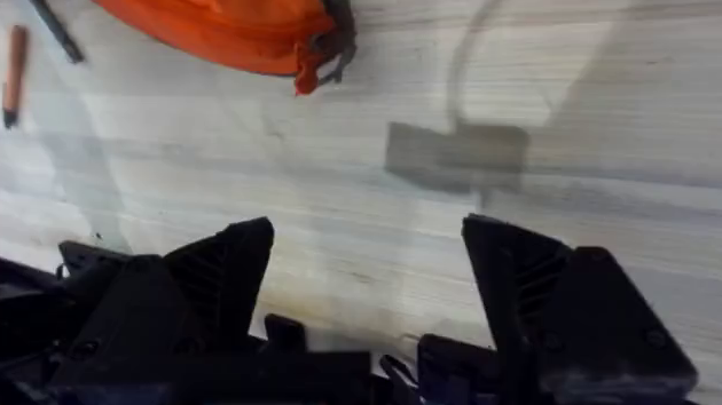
Check which of the point at (182, 117) and the point at (298, 47) is farther from the camera.
1. the point at (298, 47)
2. the point at (182, 117)
-> 2
How far away does the point at (163, 108) sit from the point where this was shot?
1. 1.817 metres
2. 0.834 metres
3. 0.383 metres
-> 3
Camera distance of the point at (680, 168)?
1. 0.231 metres
2. 0.488 metres
-> 1
Check whether the distance from the camera to the point at (312, 241) exceeds 0.2 metres.
1. Yes
2. No
-> 1
Work out whether the point at (578, 191) or the point at (0, 219) is the more distant one.
1. the point at (578, 191)
2. the point at (0, 219)
-> 2
Report the point-to-point distance between the point at (163, 108) and the point at (0, 219).
1. 0.104 metres
2. 0.212 metres
3. 0.434 metres
-> 3
